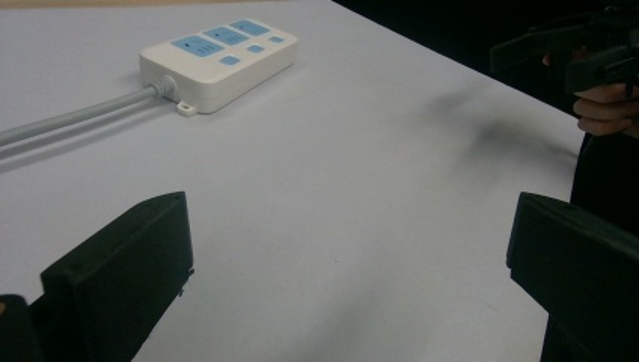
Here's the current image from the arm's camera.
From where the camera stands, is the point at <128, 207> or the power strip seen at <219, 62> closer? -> The point at <128, 207>, it seems.
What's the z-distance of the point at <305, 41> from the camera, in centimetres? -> It's about 44.0cm away.
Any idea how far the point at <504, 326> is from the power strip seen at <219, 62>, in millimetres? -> Approximately 280mm.
